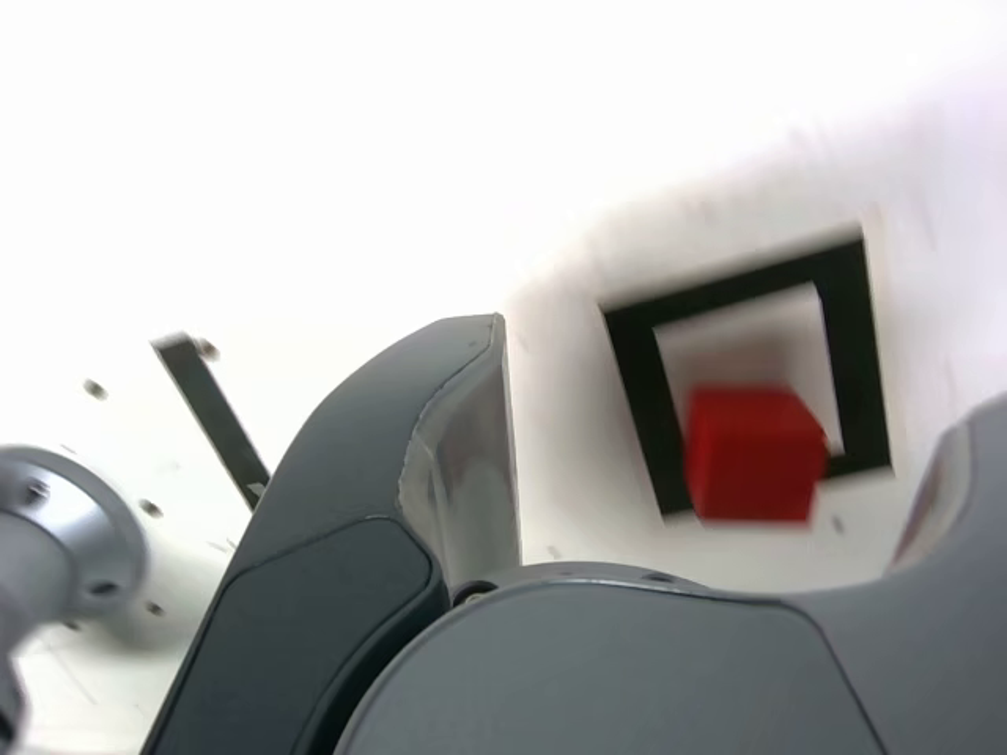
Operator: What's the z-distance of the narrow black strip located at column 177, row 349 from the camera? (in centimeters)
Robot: Looks like 26.9 cm.
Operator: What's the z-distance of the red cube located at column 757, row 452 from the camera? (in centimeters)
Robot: Looks like 21.4 cm.
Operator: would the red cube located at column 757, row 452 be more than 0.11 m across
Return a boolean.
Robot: false
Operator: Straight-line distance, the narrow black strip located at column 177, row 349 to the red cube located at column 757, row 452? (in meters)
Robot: Somewhere around 0.242 m.
